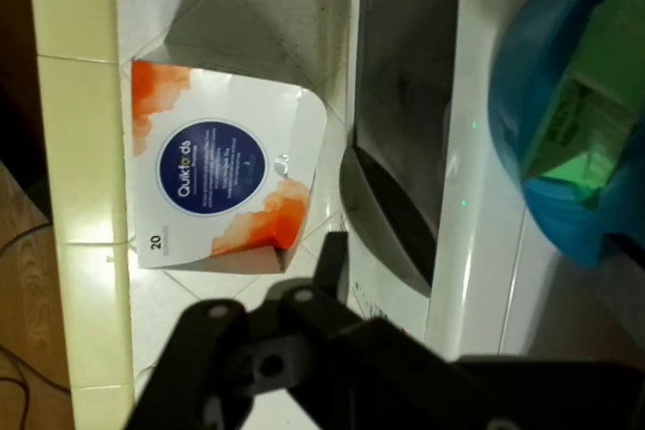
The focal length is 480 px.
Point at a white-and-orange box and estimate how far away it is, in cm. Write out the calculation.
Location: (227, 131)
Endpoints: (131, 163), (313, 173)
Apparent size = sqrt((313 - 131)^2 + (173 - 163)^2) = 182 px
Real size ≈ 10.9 cm
Depth = focal length * real size / apparent size = 480 * 10.9 / 182 = 28.7 cm
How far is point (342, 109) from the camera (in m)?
0.439
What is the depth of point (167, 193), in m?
0.299
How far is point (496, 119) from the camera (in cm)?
18.3
